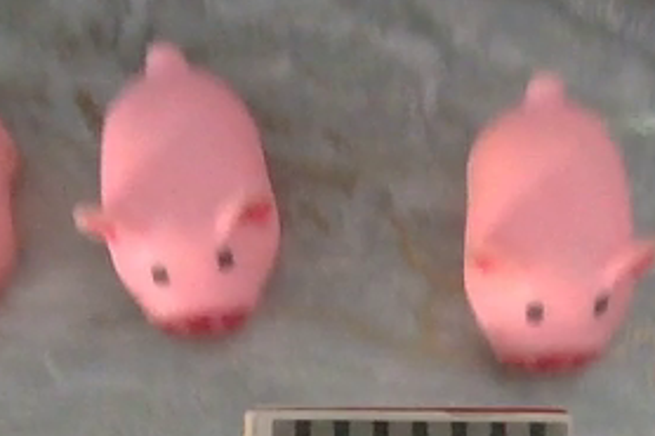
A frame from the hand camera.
Input: Is the pigs narrow enough to fit between gripper fingers opened all the way to 2cm?
(A) Yes
(B) No
Output: (B)
Input: pick left or right: which way must the pigs move to be horizontally centred in the image?
(A) left
(B) right
Output: (B)
